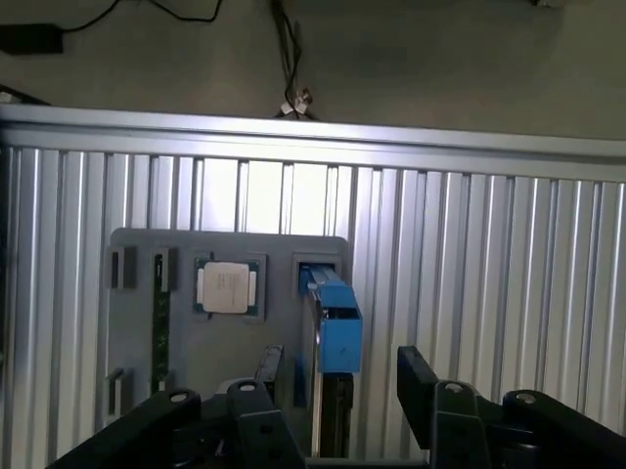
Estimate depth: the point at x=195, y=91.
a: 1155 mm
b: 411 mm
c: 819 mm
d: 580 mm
a: 1155 mm
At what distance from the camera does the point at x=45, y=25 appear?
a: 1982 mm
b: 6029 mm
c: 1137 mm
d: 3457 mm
c: 1137 mm
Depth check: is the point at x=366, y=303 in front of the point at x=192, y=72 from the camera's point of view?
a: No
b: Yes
b: Yes
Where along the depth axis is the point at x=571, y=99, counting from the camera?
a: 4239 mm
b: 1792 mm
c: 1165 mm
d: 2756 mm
c: 1165 mm
